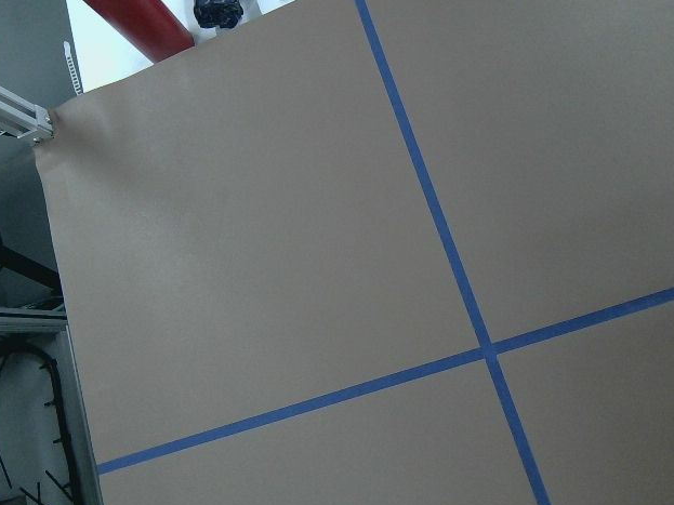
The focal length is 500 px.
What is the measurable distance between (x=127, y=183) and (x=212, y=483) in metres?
0.32

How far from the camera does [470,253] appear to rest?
452mm

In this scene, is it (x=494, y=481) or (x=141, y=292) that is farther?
(x=141, y=292)

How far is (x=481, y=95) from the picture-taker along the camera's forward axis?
1.548 ft

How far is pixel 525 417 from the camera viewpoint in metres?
0.42

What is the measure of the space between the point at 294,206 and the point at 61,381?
1.16 m

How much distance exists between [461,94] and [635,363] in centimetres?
27.9

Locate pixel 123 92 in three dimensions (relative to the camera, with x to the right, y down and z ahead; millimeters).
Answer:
(-239, -180, 565)

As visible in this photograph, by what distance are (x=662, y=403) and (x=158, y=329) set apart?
45.6 centimetres

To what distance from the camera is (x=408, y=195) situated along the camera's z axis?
0.47 metres

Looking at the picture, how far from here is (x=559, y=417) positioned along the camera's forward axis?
41.4 cm

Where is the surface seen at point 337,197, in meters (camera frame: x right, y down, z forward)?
(0.000, -0.054, 0.489)

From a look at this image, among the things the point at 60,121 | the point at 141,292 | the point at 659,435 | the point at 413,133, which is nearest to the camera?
the point at 659,435

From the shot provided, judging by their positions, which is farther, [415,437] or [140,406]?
[140,406]

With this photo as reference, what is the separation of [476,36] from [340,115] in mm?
149

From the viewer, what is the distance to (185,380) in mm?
495

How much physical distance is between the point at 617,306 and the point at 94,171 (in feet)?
1.76

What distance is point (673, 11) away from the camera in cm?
44.4

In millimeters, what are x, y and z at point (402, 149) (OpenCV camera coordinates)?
(63, -98, 481)

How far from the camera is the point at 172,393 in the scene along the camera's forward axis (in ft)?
1.63

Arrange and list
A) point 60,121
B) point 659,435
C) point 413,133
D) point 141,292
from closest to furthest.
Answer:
point 659,435 < point 413,133 < point 141,292 < point 60,121

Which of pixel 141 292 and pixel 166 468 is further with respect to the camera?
pixel 141 292

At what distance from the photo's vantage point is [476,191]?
459mm
